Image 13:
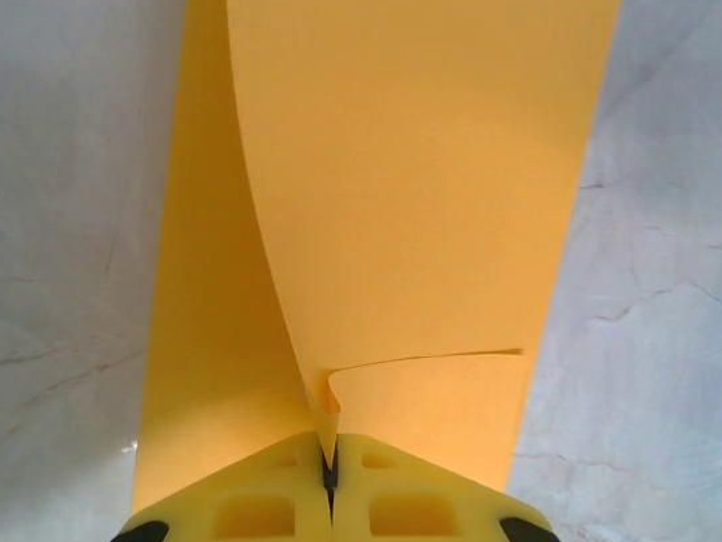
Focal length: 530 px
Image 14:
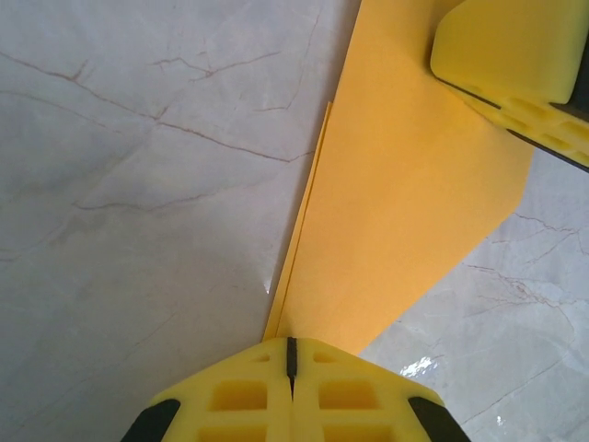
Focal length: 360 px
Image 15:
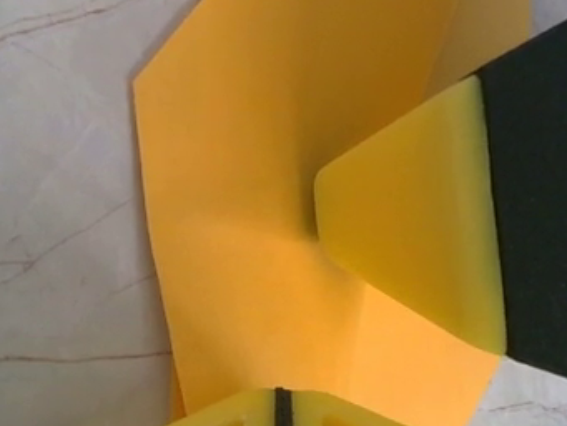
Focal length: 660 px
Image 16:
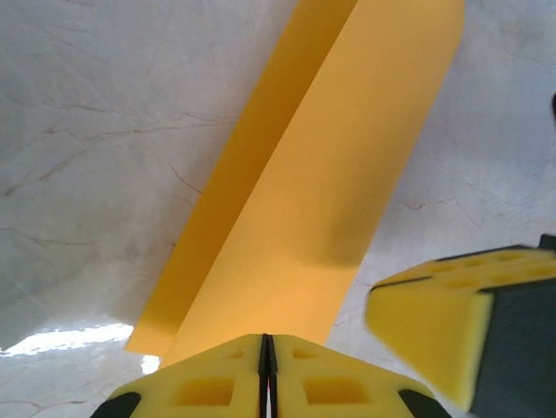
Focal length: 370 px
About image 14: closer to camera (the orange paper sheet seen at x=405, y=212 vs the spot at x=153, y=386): spot at x=153, y=386
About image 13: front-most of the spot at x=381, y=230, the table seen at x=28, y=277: table seen at x=28, y=277
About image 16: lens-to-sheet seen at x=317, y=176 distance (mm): 141
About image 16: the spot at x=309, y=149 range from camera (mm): 135
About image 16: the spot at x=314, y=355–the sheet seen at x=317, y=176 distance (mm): 78
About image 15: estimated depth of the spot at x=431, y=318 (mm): 89
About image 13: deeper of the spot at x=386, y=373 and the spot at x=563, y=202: spot at x=563, y=202
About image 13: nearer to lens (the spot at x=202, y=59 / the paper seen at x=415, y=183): spot at x=202, y=59
